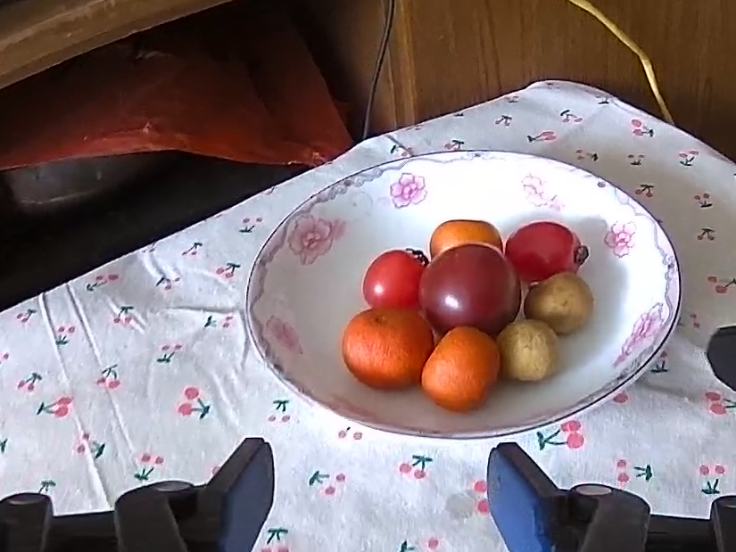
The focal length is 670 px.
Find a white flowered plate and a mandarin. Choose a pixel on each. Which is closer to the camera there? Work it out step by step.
White flowered plate: at (307, 275), depth ≈ 29.7 cm
Mandarin: at (385, 348), depth ≈ 24.1 cm
Depths: 24.1 < 29.7
Closer to the camera: mandarin
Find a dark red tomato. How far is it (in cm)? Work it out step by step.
Pixel: (470, 283)
Edge pixels: (421, 283), (520, 293)
Span in pixels = √((520 - 421)² + (293 - 283)²) = 100 px
Physical span ≈ 3.8 cm
Depth = focal length × physical span / span in pixels = 670 × 3.8 / 100 = 25.5 cm
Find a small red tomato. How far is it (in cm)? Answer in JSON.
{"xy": [391, 279], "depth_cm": 27.1}
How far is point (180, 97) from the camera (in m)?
0.41
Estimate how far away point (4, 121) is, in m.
0.39
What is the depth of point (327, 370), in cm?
25.8
